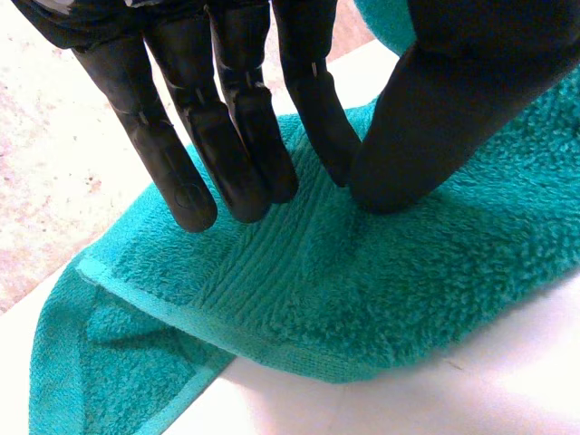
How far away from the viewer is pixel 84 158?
1.852 feet

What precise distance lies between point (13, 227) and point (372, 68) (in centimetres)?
52.4

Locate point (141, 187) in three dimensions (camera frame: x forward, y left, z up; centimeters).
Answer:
(62.7, 26.4, 5.9)

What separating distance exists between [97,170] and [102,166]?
0.012m

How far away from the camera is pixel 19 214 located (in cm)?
49.2

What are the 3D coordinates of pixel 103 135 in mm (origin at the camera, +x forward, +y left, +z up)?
(592, 313, 143)

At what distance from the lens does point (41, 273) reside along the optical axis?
19.72 inches

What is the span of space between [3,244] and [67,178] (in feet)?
0.411

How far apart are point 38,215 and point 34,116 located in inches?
5.83

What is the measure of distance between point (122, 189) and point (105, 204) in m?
0.039

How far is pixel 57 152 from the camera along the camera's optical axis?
53.7 centimetres

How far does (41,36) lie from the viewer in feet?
1.781

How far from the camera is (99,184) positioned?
575 millimetres

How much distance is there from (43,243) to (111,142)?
0.195 m

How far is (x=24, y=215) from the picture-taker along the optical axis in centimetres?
49.5

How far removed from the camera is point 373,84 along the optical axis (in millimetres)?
365

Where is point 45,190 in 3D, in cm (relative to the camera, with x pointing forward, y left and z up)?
(51.8, 36.0, 4.4)

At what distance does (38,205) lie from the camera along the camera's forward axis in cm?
50.9
